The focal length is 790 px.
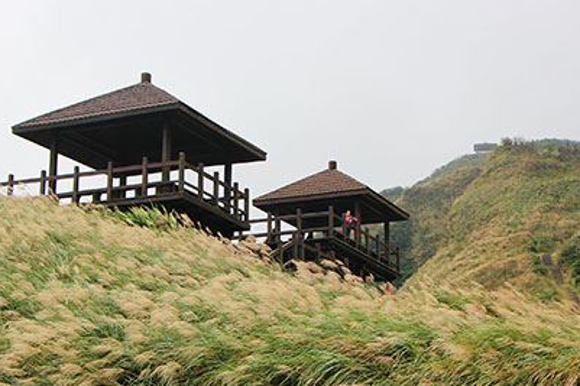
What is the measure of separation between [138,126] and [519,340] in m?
15.0

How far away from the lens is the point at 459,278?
42.6 m

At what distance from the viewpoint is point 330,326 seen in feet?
24.1

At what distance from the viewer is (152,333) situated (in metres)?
7.58

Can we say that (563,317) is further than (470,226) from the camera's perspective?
No

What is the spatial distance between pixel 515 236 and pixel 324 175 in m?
26.0

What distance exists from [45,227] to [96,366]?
4.65 m

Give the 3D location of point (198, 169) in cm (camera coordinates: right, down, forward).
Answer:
(-211, -53, 1838)

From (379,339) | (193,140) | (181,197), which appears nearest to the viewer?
(379,339)

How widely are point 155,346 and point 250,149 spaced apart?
14.0 meters

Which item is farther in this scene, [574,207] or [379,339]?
[574,207]

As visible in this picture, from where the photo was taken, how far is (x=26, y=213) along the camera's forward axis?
13.1 metres

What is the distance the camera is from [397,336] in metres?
6.88

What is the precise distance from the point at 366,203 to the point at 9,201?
44.3ft

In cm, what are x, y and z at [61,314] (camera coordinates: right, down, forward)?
(-234, 124, 806)

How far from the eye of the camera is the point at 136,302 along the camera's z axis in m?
7.99

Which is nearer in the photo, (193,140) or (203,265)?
(203,265)

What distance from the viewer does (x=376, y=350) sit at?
269 inches

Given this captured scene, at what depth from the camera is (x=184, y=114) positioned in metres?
18.7

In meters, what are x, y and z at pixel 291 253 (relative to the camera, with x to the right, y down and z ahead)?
(0.04, 1.59, 20.56)

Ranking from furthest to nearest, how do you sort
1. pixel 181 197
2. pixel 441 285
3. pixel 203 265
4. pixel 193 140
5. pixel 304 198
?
1. pixel 304 198
2. pixel 193 140
3. pixel 181 197
4. pixel 203 265
5. pixel 441 285

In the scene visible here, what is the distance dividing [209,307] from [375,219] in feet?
67.0

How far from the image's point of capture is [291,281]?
9.47 meters
